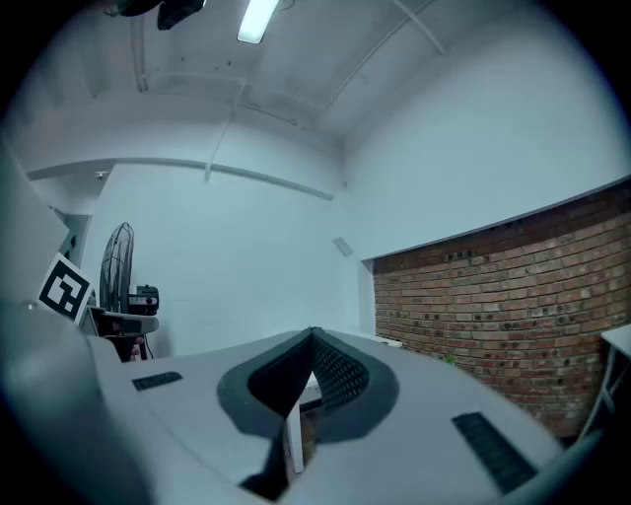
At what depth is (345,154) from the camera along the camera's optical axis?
1.661 meters

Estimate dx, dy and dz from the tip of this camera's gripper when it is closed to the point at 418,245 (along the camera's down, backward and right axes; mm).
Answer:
(-134, -786, 706)

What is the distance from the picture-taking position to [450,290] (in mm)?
778

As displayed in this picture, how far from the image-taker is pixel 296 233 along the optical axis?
4.208ft

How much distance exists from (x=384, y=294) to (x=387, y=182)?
3.219 feet

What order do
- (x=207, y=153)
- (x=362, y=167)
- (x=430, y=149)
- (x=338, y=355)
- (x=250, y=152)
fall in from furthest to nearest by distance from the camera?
(x=362, y=167)
(x=250, y=152)
(x=207, y=153)
(x=430, y=149)
(x=338, y=355)

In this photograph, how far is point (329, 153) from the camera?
63.55 inches

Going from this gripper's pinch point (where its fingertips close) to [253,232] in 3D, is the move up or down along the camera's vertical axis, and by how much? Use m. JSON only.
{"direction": "up", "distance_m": 0.245}

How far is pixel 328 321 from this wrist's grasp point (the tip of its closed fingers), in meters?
1.270

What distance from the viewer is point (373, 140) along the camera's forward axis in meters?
1.270

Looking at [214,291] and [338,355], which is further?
[214,291]

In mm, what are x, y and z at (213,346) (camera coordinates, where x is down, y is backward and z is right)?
(599, -792, -680)

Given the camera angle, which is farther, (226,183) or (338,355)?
(226,183)

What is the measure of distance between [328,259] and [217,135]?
5.199 ft

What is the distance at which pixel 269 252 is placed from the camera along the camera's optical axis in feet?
3.731

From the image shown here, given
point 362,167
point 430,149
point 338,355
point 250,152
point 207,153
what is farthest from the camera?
point 362,167

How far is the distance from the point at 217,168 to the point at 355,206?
1.326 metres

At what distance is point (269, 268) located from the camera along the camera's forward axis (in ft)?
3.643

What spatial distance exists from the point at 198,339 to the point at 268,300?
563mm

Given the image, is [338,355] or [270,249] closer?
[338,355]

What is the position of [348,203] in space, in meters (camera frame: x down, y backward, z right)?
(-0.552, -1.474, 0.343)

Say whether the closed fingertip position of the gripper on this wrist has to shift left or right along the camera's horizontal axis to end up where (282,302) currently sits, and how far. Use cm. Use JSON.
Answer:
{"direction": "left", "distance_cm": 24.5}

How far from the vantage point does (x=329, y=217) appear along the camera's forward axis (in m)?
1.508

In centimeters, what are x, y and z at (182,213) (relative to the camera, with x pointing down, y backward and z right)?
(-31.8, -85.4, -96.5)

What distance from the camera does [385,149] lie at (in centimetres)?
113.5

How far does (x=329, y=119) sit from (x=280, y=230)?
1.533 m

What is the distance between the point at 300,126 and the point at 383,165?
3.633 ft
